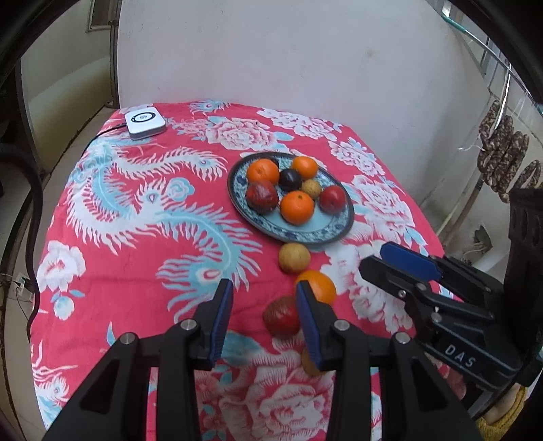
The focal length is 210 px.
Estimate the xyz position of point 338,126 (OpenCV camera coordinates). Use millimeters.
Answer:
(191, -263, 447)

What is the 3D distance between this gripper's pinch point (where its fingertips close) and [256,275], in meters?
0.04

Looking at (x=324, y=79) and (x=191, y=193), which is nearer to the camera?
(x=191, y=193)

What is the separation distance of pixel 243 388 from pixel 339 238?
0.519ft

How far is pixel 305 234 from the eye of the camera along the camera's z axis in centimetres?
20.2

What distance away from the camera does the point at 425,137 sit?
0.53 meters

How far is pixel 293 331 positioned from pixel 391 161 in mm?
727

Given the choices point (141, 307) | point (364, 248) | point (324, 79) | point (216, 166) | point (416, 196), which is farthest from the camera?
point (416, 196)

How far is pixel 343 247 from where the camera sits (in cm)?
20.8

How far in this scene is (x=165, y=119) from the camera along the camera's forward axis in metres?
0.29

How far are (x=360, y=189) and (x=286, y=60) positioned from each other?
0.965 ft

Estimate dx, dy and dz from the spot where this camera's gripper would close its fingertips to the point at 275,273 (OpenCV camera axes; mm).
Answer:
(11, 1, 45)

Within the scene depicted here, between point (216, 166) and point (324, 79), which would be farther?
point (324, 79)

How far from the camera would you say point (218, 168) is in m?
0.24

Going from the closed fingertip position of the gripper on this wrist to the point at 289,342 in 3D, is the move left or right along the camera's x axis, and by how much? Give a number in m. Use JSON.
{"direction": "right", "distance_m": 0.021}

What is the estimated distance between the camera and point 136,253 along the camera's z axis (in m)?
0.15

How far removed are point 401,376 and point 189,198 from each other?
215 millimetres

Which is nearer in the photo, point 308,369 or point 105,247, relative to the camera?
point 308,369

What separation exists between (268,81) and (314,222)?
0.33 meters

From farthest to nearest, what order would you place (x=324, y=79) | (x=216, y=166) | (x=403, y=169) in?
(x=403, y=169), (x=324, y=79), (x=216, y=166)

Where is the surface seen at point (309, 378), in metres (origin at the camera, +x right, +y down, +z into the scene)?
(0.035, 0.110, 0.125)

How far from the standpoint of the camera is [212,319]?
8.2 centimetres

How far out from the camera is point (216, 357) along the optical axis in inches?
2.82

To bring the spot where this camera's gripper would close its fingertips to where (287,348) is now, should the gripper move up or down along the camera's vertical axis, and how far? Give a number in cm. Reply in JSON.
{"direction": "down", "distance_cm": 5.3}

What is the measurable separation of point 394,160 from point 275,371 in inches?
29.92

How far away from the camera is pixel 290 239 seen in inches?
7.19

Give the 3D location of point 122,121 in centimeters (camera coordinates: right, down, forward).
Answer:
(-24.9, -19.6, 26.8)
